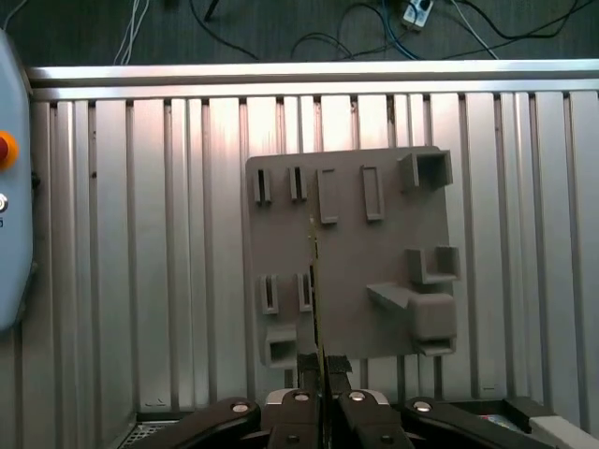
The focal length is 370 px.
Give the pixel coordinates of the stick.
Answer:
[315, 282]

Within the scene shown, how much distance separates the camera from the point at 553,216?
1.318 ft

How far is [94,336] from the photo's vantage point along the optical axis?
0.381m

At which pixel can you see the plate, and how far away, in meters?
(374, 253), 0.387 meters

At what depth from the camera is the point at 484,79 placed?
409 millimetres

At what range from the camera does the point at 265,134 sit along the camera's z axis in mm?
396

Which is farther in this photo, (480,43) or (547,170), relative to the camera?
(480,43)

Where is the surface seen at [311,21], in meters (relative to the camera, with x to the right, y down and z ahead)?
(0.045, -0.710, 1.255)

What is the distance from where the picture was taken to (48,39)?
1237 mm

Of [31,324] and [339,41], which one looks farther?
[339,41]

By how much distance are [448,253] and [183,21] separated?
1.262 m

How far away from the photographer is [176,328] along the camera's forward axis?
38.4 centimetres

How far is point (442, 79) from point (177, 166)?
11.97 inches

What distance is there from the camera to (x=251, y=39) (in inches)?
49.14

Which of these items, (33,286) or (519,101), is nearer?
(33,286)

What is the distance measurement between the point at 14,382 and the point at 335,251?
0.355 metres

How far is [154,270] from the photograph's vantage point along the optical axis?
1.263 feet

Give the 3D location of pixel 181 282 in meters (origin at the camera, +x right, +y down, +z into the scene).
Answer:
(-0.122, 0.055, 0.386)

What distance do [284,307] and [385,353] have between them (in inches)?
4.53
